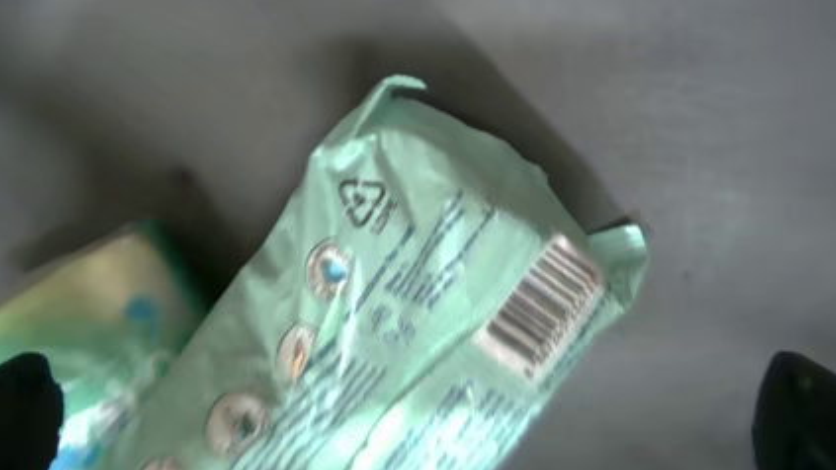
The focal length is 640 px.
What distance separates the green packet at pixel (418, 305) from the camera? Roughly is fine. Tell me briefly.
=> The depth of the green packet at pixel (418, 305) is 0.13m.
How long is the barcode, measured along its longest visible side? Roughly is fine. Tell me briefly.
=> The physical length of the barcode comes to roughly 0.03m.
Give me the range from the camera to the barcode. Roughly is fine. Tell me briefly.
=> Measured from the camera, the barcode is 0.13m away.
